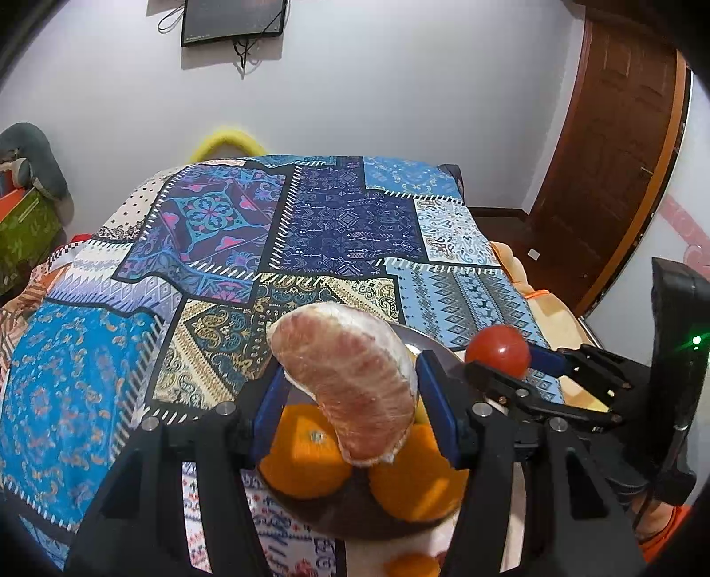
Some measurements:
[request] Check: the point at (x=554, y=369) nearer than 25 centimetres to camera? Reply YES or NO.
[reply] YES
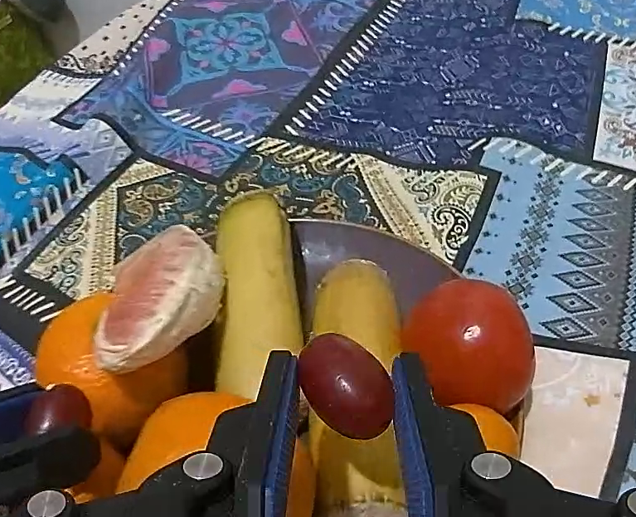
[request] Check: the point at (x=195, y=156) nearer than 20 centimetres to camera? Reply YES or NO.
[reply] NO
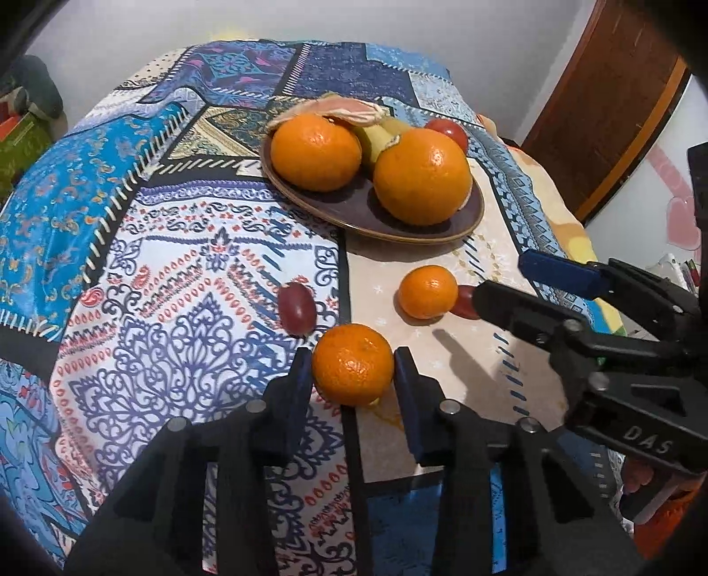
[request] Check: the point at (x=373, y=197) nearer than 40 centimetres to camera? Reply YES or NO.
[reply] YES
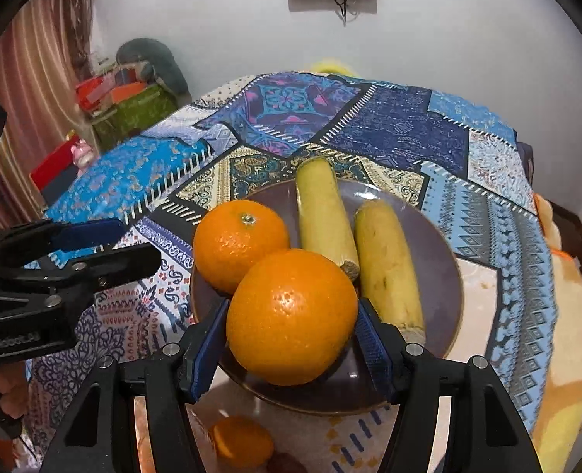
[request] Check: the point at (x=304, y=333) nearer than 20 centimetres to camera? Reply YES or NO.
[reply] YES
